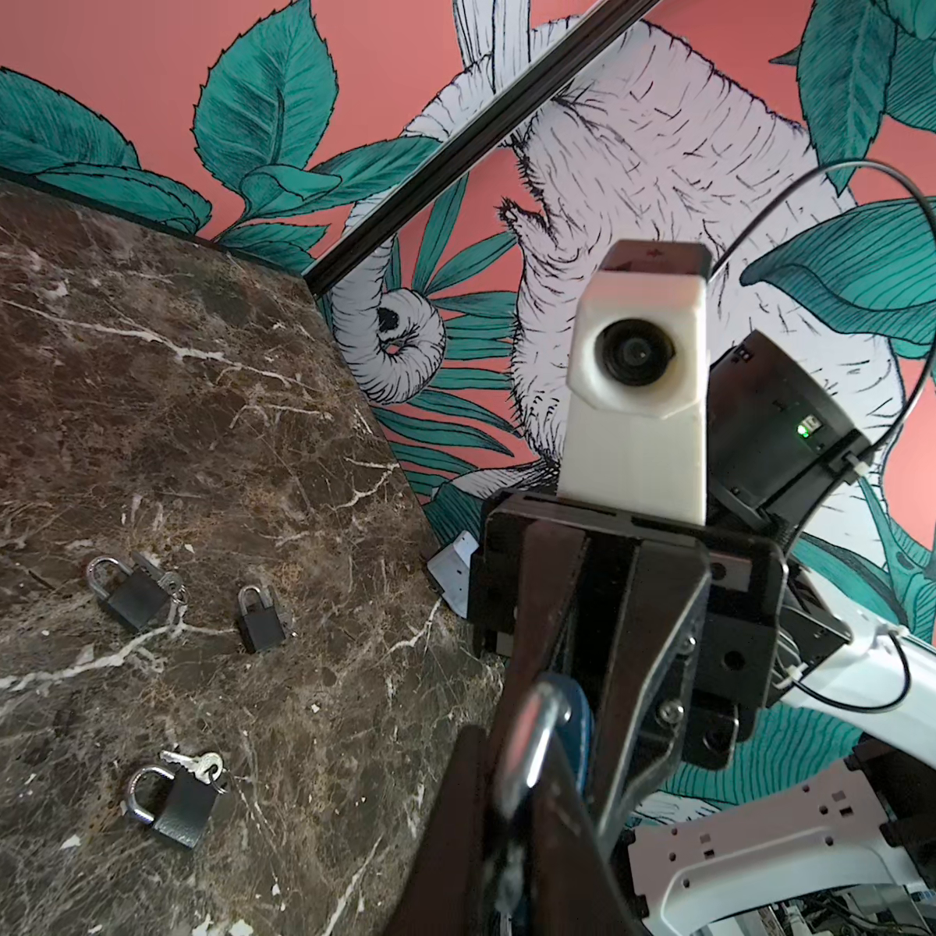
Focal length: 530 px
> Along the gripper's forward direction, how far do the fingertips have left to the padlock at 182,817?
4.9 inches.
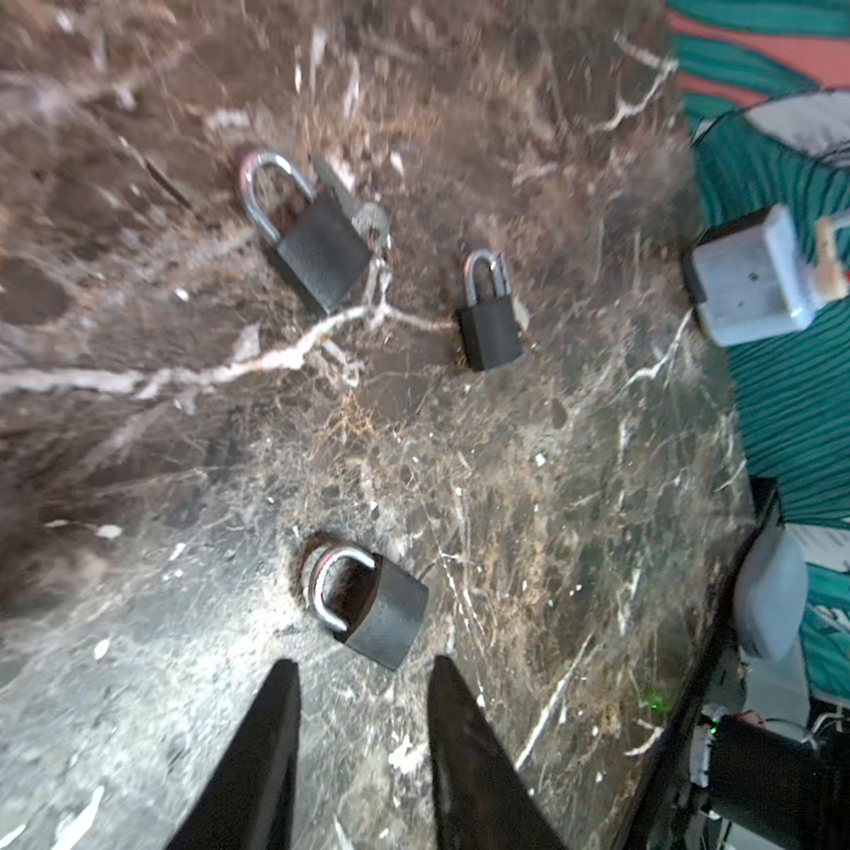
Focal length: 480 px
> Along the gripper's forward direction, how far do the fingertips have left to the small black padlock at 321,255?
4.1 inches.
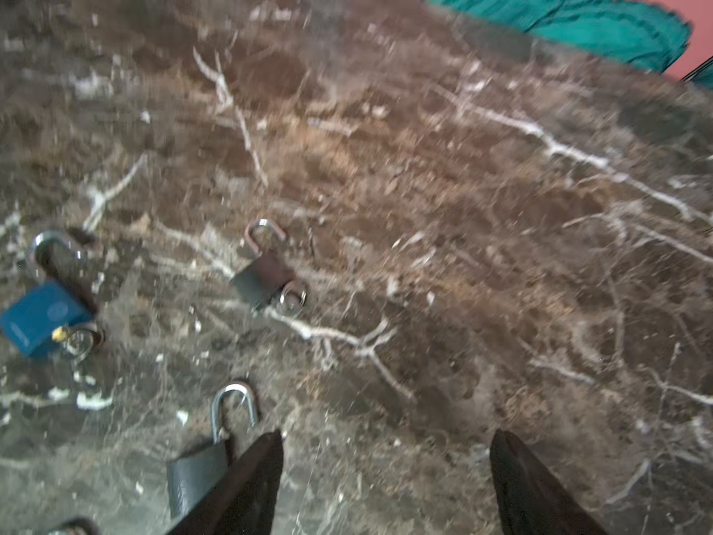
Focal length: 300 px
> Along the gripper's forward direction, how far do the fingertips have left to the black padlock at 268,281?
5.0 inches.
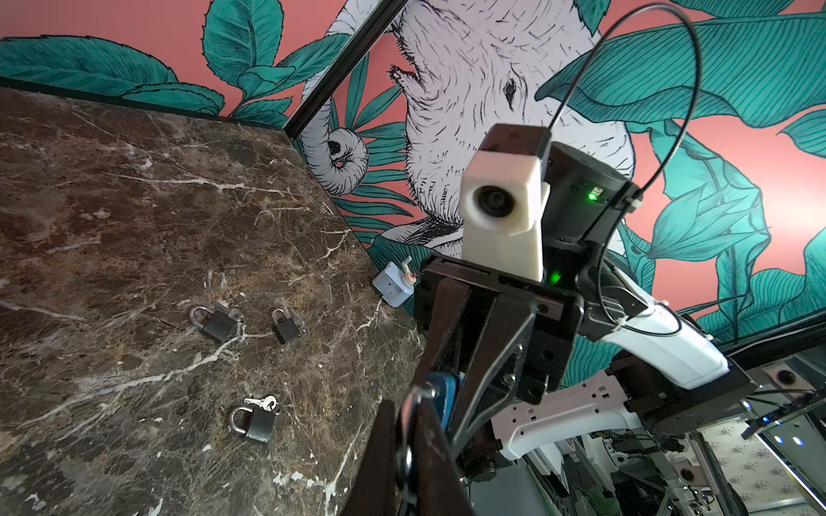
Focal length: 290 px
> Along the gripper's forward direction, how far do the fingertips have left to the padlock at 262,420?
6.5 inches.
